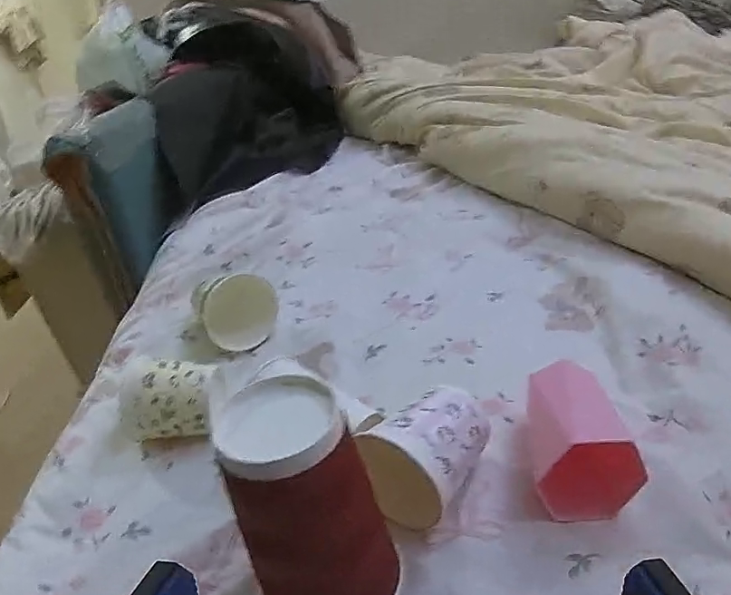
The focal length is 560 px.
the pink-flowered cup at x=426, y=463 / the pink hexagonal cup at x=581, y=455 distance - 8.4 centimetres
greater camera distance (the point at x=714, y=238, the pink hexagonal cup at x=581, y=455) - the point at x=714, y=238
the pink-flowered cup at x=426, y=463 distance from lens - 28.4 centimetres
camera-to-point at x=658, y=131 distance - 71.5 centimetres
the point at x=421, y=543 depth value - 29.6 centimetres
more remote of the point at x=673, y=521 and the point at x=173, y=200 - the point at x=173, y=200
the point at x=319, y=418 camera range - 23.3 centimetres
